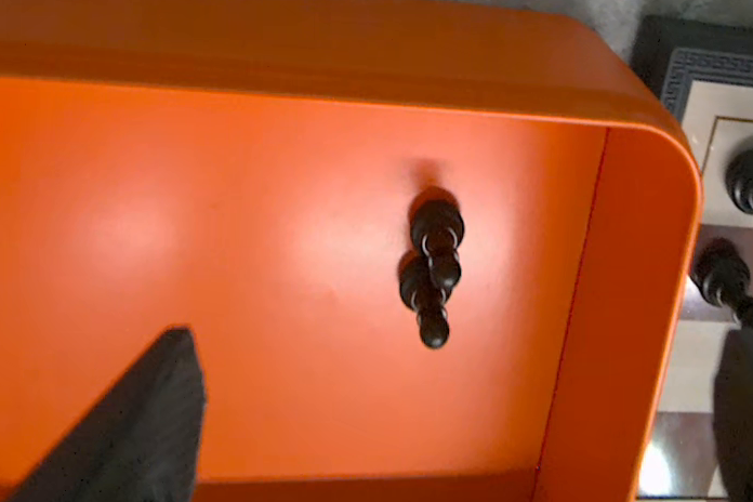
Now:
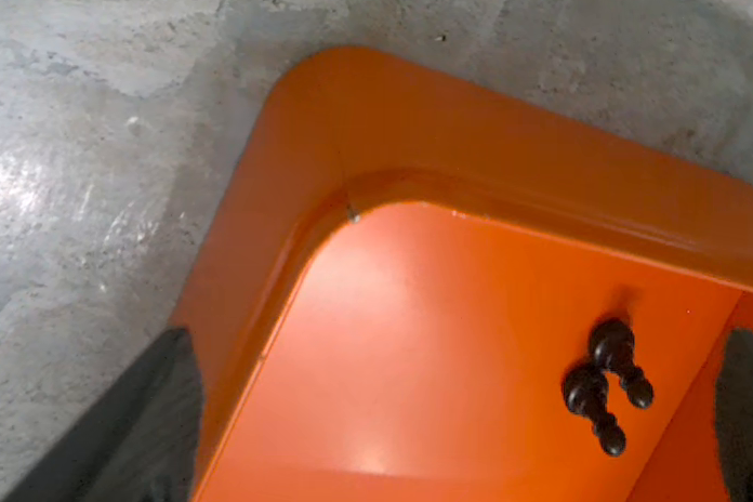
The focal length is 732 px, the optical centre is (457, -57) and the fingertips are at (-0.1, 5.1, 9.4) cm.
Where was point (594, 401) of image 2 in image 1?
[425, 292]
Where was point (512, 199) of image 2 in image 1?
[3, 50]
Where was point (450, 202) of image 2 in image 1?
out of view
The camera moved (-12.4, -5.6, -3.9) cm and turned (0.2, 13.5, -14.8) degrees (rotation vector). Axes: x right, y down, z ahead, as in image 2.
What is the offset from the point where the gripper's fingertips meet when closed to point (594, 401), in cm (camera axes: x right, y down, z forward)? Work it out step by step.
Match in image 1: (425, 292)
Lens distortion: small
Without the rotation = (425, 292) rotated by (-0.2, -13.5, 14.8) degrees = (153, 270)
Shift in x = 153 - 594 = -441 px
Pixels from centre = 153 - 457 = -304 px
Depth = (focal length * move right - pixels from centre * move ahead) / shift = (732 * (-12.4) - (-304) * (-3.9)) / (-441) = (-9076.8 - 1185.6) / (-441) = -10262.4 / (-441) = 23.3 cm
Right of the camera ≈ 4.4 cm
Down from the camera ≈ 13.6 cm
From the fingertips = (right, down, depth) - fingertips = (4.4, 13.6, 23.3) - (-0.1, 5.1, 9.4) = (4.5, 8.5, 13.9) cm
If I closed now, would that point be between the fingertips? no
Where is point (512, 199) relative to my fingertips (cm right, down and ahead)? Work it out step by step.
Match in image 1: (3, 50)
Lens distortion: small
Without the rotation = (3, 50) rotated by (-0.2, -13.5, 14.8) degrees = (-298, -95)
Shift in x = -298 - 512 = -810 px
Pixels from centre = -298 - 457 = -755 px
Depth = (focal length * move right - pixels from centre * move ahead) / shift = (732 * (-12.4) - (-755) * (-3.9)) / (-810) = (-9076.8 - 2944.5) / (-810) = -12021.3 / (-810) = 14.8 cm
Right of the camera ≈ 1.1 cm
Down from the camera ≈ 4.8 cm
From the fingertips = (right, down, depth) - fingertips = (1.1, 4.8, 14.8) - (-0.1, 5.1, 9.4) = (1.2, -0.3, 5.4) cm
If I closed now, would that point be between the fingertips? no
